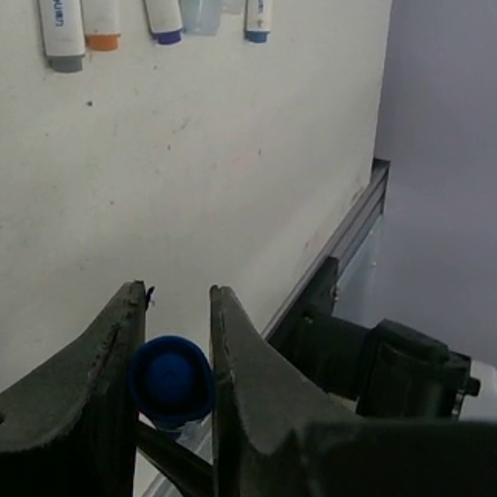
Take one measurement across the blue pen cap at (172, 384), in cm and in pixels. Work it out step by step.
True size ~ 1.6 cm
Endpoints: (153, 339), (189, 422)
Apparent size = sqrt((189 - 153)**2 + (422 - 339)**2) = 90 px
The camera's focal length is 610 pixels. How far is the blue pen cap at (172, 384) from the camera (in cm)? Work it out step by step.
Distance from the camera = focal length * true size / apparent size = 610 * 1.6 / 90 = 10.8 cm
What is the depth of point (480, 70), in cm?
64.3
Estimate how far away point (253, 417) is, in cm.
7.0
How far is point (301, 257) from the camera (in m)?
0.53
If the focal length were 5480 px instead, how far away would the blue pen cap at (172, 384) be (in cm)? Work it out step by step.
Distance from the camera = focal length * true size / apparent size = 5480 * 1.6 / 90 = 97.4 cm
